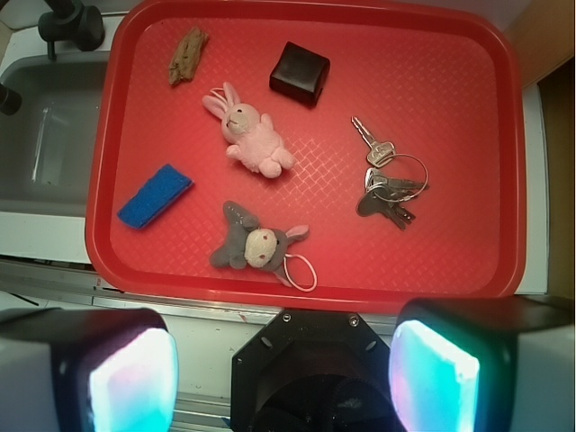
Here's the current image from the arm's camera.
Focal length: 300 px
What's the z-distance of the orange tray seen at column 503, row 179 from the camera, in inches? 10.9 inches.
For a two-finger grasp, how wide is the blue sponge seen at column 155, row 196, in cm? 3.1 centimetres.
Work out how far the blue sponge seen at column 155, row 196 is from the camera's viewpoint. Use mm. 270 millimetres.
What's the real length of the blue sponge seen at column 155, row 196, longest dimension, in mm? 68 millimetres.
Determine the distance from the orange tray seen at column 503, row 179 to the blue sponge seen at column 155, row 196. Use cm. 33.5 centimetres.
